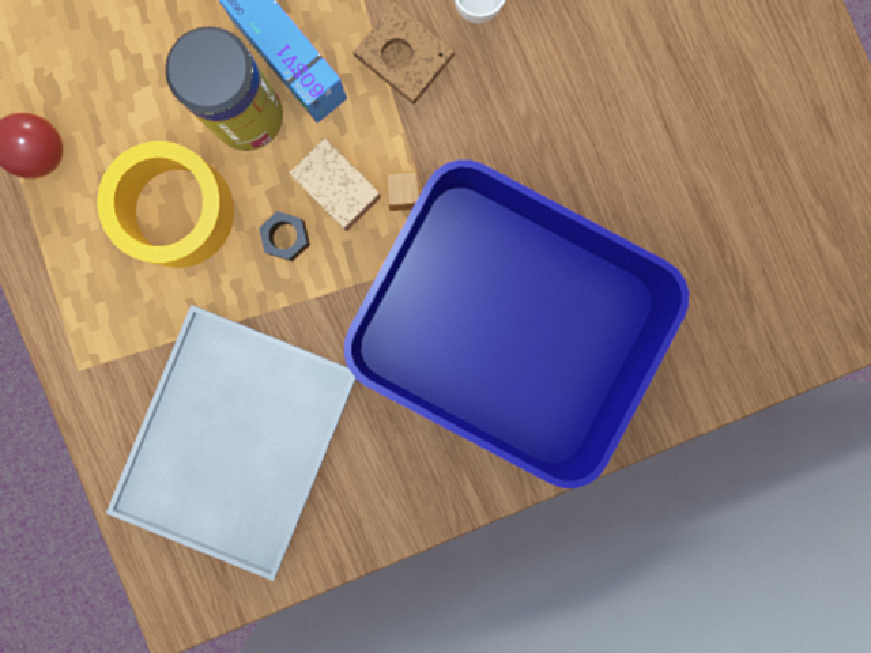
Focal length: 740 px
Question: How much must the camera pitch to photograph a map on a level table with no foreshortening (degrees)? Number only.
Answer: 1

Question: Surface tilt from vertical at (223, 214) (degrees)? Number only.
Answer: 1

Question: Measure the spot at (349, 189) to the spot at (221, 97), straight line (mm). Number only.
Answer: 140

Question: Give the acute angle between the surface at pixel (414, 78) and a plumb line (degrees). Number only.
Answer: 90

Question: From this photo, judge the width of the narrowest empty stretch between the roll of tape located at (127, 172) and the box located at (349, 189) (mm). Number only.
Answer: 58

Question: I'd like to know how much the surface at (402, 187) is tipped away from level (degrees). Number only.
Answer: 0

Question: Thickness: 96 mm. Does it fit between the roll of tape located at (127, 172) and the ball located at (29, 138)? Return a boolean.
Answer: False

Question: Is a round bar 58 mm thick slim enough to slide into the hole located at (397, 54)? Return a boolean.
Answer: False

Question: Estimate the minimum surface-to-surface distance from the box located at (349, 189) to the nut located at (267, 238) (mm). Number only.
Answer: 20

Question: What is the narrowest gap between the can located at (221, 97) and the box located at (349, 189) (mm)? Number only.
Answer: 37

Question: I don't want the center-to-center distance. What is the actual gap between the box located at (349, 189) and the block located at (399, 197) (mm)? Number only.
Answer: 7

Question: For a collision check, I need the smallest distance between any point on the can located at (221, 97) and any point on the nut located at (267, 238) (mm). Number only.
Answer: 63

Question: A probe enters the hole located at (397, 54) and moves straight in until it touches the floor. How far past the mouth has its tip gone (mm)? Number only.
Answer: 11

